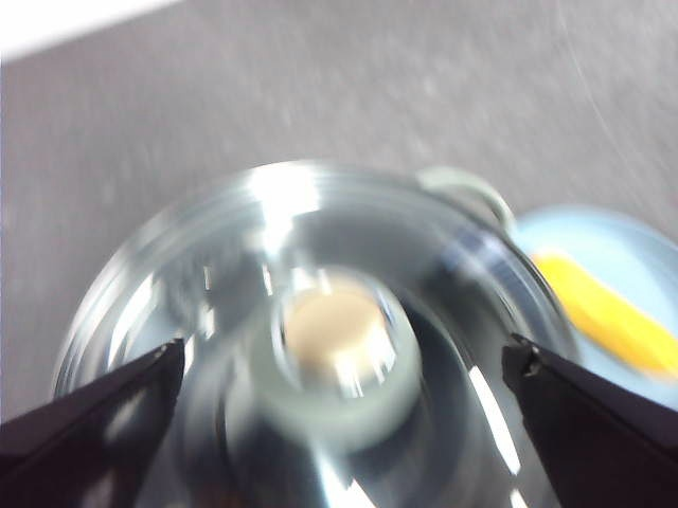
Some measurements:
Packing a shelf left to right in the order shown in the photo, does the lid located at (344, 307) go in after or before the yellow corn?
before

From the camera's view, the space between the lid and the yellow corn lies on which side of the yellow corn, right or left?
left

